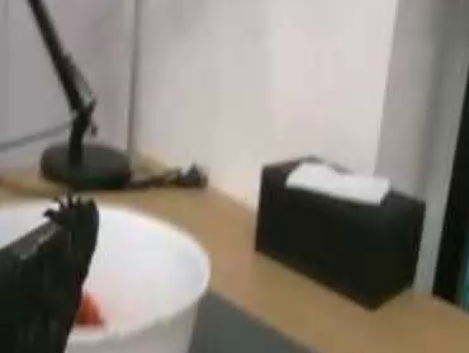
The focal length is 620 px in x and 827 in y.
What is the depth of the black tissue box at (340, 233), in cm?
83.0
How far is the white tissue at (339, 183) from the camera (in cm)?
84.4
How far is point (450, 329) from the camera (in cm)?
78.0
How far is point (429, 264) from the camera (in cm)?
111.5
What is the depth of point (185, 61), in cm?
110.8
